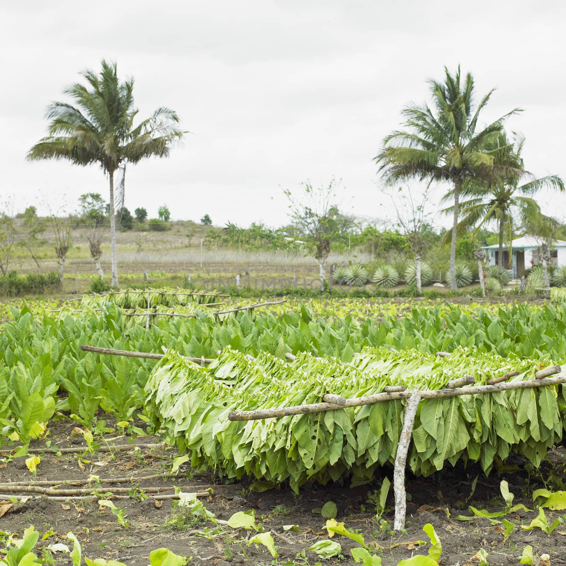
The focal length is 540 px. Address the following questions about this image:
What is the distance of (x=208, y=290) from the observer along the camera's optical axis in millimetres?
23641

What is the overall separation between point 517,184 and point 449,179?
14.2ft

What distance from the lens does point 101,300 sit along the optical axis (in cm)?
879

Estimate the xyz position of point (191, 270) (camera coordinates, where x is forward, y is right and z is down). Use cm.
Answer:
(3362, -569, -76)

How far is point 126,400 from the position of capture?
457 cm

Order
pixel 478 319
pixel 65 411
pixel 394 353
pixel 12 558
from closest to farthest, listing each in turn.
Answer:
1. pixel 12 558
2. pixel 394 353
3. pixel 65 411
4. pixel 478 319

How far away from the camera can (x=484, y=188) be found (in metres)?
26.0

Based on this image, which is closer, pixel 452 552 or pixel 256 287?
pixel 452 552

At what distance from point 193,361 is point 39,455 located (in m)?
1.25

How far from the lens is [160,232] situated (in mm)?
53500

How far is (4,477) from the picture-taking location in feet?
10.9

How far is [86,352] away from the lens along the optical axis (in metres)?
5.07

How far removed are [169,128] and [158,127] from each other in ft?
1.61

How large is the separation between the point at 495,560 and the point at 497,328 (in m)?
3.28

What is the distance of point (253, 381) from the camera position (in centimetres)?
307

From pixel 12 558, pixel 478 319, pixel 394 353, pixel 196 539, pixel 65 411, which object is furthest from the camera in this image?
pixel 478 319

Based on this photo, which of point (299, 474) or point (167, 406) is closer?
point (299, 474)

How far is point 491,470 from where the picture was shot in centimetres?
324

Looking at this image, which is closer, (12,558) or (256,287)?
(12,558)

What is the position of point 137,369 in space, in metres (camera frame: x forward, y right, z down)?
(4.89, -1.32, 0.78)

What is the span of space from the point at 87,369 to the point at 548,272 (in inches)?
1052

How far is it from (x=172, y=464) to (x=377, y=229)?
115ft

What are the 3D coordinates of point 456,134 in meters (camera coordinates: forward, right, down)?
(23.28, 7.46, -6.41)
